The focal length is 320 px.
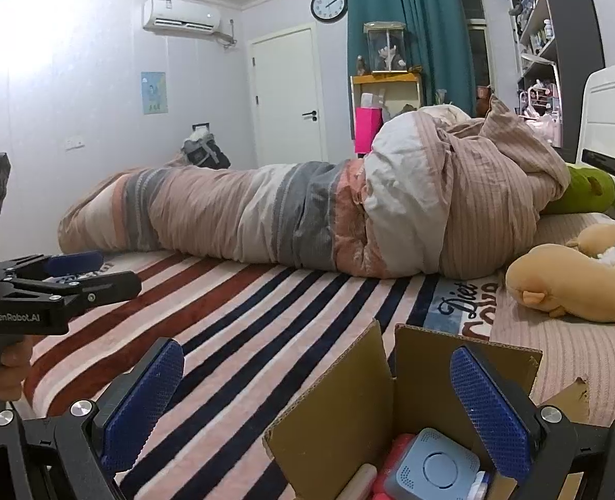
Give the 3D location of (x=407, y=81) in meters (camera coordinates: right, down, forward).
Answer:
(0.874, -1.488, 2.426)

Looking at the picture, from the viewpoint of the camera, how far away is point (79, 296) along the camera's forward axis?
146 mm

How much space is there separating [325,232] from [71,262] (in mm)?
548

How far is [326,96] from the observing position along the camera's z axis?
3035 mm

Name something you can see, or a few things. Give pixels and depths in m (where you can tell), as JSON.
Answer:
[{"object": "cream tube", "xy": [350, 494], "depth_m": 0.231}, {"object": "open cardboard box", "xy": [341, 395], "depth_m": 0.229}, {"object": "tan plush toy", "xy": [595, 276]}, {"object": "pink bottle", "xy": [386, 483], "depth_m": 0.228}]

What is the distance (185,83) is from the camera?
264.3 centimetres

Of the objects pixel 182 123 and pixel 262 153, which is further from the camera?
pixel 262 153

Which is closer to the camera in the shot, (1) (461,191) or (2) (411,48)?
(1) (461,191)

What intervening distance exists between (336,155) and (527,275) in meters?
3.03

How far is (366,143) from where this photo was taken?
265.1cm

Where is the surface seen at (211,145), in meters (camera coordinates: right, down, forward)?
(-0.843, -0.912, 2.599)

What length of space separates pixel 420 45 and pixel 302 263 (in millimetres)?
2597

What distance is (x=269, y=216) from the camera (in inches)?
29.42

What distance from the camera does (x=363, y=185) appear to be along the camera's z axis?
667mm

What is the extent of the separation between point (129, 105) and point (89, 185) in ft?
2.48

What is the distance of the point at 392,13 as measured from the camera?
89.25 inches

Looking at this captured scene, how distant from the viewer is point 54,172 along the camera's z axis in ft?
5.70

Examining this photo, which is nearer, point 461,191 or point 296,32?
point 461,191
